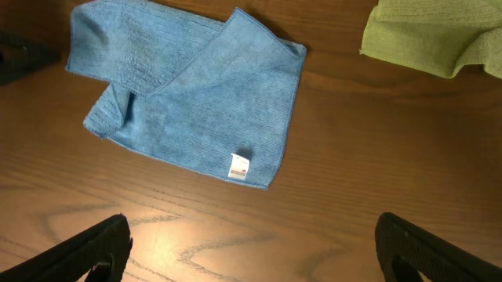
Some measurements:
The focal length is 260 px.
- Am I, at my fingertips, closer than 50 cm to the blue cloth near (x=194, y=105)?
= yes
